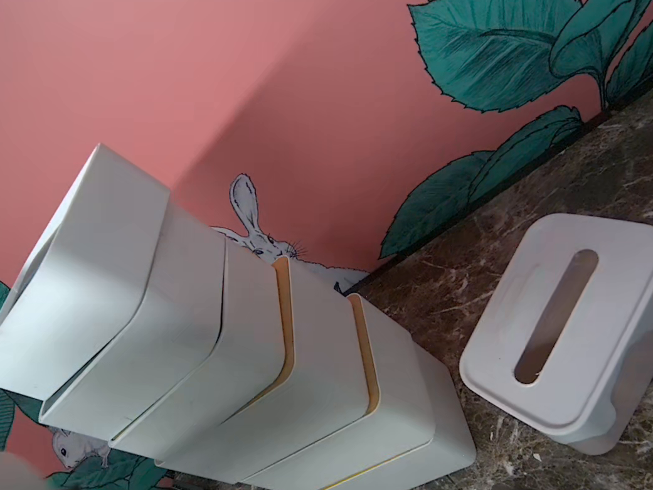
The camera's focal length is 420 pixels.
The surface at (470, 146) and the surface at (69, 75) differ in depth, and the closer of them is the surface at (69, 75).
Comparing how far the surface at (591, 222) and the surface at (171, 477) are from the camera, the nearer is the surface at (591, 222).
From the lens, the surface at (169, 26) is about 47.7 centimetres away.
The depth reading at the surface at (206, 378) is 30.1 centimetres.
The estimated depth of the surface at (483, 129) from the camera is 59.6 centimetres.
